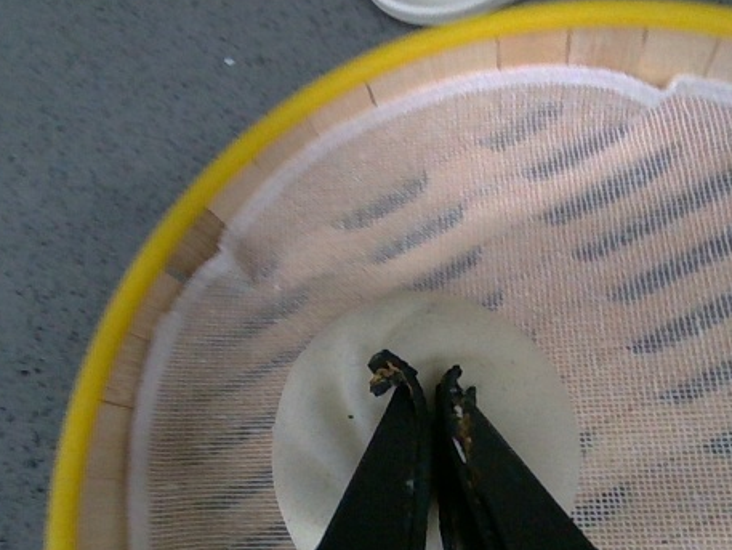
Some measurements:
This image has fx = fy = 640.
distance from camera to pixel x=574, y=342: 16.3 cm.
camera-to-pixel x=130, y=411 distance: 15.5 cm.
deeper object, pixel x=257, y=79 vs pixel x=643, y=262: Pixel x=257, y=79.
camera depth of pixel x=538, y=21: 15.6 cm.
